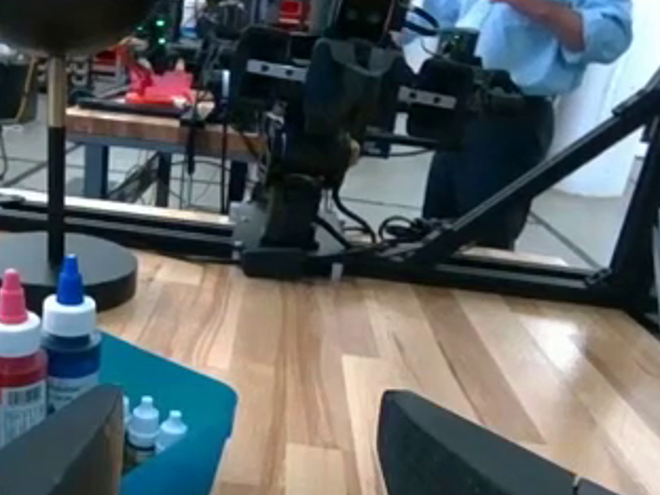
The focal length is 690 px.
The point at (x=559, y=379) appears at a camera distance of 23 inches.
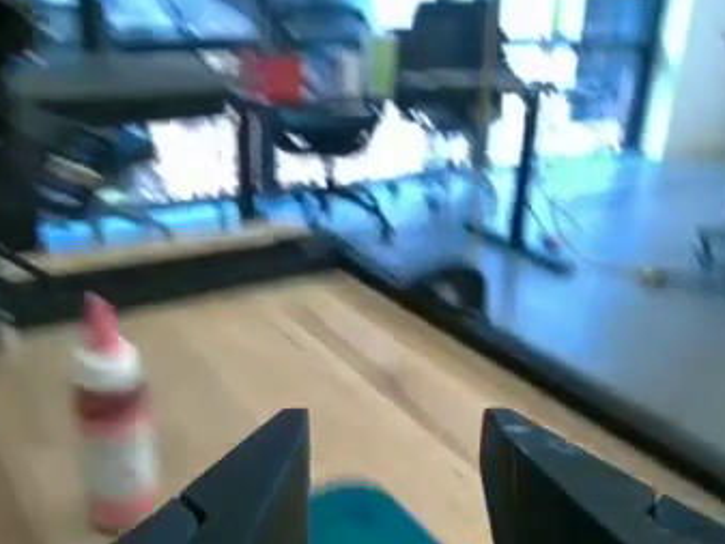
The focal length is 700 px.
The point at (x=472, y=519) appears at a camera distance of 14 inches.
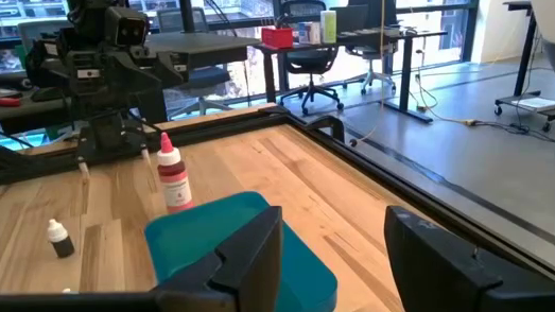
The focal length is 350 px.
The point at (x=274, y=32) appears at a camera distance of 91 inches.
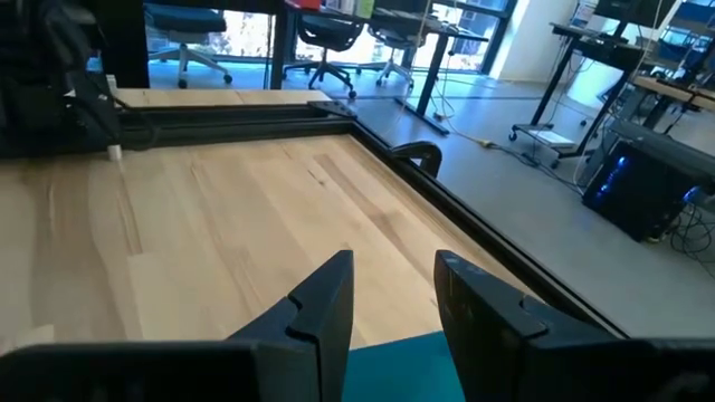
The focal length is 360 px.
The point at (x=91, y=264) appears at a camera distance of 11 inches.
